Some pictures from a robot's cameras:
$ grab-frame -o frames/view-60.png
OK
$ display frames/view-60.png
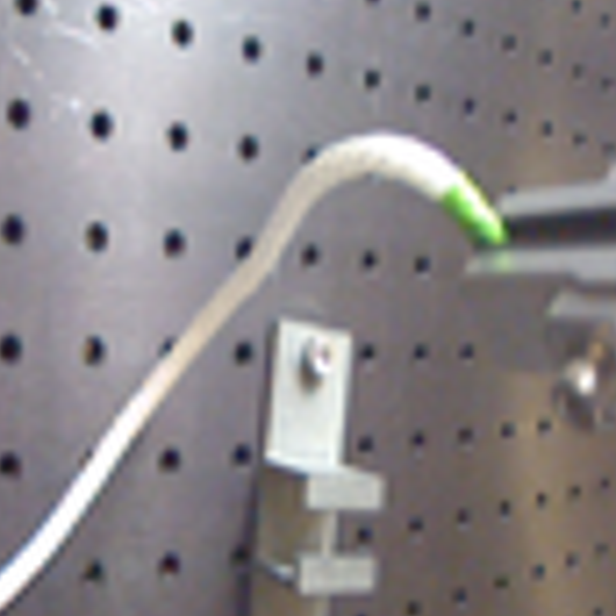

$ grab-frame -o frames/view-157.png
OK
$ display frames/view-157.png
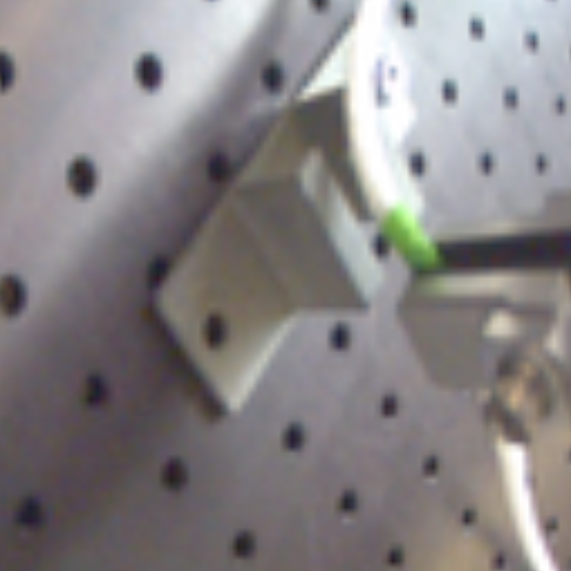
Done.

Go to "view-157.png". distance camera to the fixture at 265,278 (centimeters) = 16.8
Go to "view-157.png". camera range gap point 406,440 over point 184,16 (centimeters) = 4.4
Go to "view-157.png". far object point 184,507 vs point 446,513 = point 446,513
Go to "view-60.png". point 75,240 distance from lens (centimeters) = 20.5
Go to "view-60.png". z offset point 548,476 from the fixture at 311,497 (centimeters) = 10.1
